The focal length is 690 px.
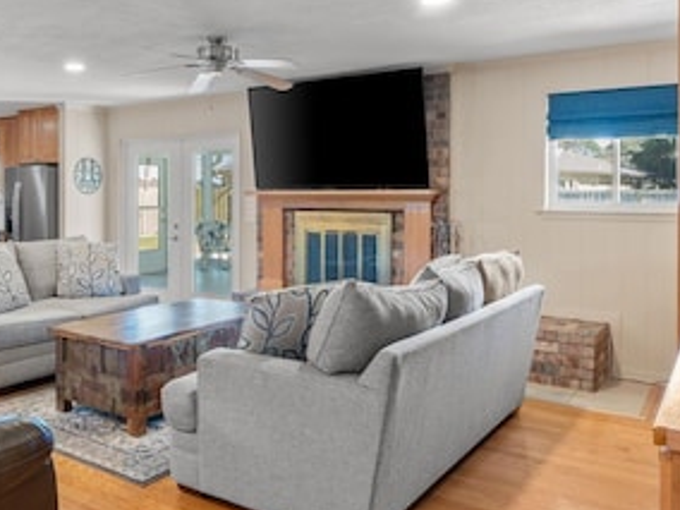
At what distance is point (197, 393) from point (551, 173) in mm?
3823

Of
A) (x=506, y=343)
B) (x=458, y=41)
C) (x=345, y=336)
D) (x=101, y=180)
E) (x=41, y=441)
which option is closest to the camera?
(x=41, y=441)

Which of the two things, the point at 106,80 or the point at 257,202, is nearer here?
the point at 106,80

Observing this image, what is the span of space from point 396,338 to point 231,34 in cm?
246

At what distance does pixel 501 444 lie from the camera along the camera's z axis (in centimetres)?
414

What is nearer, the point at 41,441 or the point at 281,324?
the point at 41,441

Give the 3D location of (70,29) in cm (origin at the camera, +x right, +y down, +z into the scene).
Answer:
(-166, -140, 396)

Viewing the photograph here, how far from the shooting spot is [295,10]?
388cm

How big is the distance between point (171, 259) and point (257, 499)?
5.18m

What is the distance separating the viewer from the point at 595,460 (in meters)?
3.99

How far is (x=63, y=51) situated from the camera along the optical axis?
15.0ft

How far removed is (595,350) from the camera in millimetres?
5247

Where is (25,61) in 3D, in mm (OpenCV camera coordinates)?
(-2403, -1485, 4837)

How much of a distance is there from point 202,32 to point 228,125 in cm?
305

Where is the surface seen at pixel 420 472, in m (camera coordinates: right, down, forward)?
(0.29, 0.90, 3.15)

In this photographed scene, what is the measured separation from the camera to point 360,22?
4.28 metres

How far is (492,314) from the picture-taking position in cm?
364

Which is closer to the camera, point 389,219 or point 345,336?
point 345,336

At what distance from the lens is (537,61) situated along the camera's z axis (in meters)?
5.76

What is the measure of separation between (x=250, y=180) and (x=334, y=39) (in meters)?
2.73

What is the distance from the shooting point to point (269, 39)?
4.58 metres

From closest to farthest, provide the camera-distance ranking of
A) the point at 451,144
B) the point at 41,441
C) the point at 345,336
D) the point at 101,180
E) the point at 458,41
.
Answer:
the point at 41,441
the point at 345,336
the point at 458,41
the point at 451,144
the point at 101,180

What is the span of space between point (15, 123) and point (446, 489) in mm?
6869
